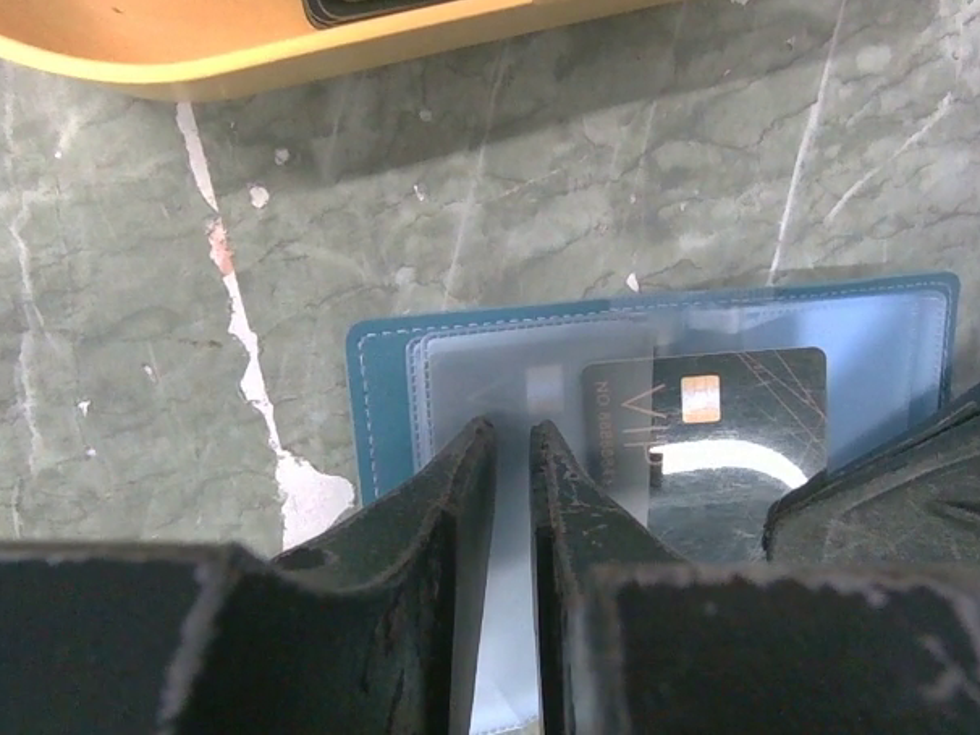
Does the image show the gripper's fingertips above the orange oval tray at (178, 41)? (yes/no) no
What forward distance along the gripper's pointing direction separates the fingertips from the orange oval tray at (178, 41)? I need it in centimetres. 3.7 centimetres
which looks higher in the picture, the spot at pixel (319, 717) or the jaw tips the jaw tips
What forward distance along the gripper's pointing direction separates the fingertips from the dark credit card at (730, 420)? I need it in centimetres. 1.3 centimetres
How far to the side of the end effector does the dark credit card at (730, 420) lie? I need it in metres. right 0.052 metres
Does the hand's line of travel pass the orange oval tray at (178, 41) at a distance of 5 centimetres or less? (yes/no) no
